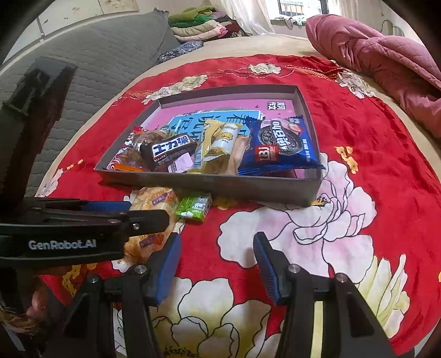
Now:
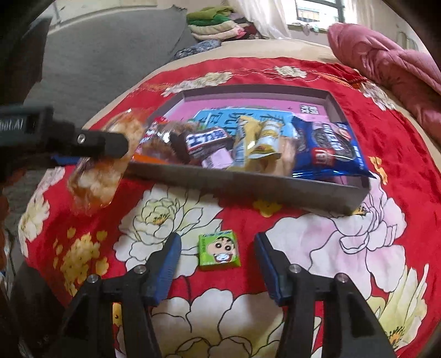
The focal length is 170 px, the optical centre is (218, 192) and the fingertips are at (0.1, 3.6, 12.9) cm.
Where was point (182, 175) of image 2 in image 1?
[150, 180]
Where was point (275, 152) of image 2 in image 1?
[225, 153]
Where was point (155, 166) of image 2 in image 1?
[129, 174]
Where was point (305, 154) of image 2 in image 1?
[250, 153]
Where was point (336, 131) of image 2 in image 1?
[286, 126]
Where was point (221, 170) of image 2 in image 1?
[181, 174]
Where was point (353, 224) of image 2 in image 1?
[309, 215]
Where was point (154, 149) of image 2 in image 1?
[130, 158]
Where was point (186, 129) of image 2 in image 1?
[157, 137]
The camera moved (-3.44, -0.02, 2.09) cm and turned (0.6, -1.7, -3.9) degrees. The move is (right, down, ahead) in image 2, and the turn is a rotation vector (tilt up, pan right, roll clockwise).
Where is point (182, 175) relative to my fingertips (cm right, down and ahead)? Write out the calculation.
Match in image 1: (150, 180)
Lens distortion: too large to triangulate
Estimated depth: about 16.1 cm
Right of the camera = (x - centre x) * depth / focal length = (182 - 218) * 16.1 / 170 = -3.4 cm
Down from the camera = (y - centre y) * depth / focal length = (175 - 192) * 16.1 / 170 = -1.6 cm
From the fingertips = (right, down, depth) - fingertips = (-3.4, -1.6, 16.1) - (0.1, 3.6, 12.9) = (-3.5, -5.2, 3.2) cm
If I closed now, would that point be between the fingertips? no
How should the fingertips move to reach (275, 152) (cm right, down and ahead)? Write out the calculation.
Match in image 1: (225, 153)
Lens distortion: too large to triangulate
Estimated depth: about 13.4 cm
Right of the camera: about 4.8 cm
Down from the camera: about -3.4 cm
From the fingertips = (right, down, depth) - fingertips = (4.8, -3.4, 13.4) - (0.1, 3.6, 12.9) = (4.7, -7.0, 0.5) cm
If I closed now, would that point be between the fingertips? no
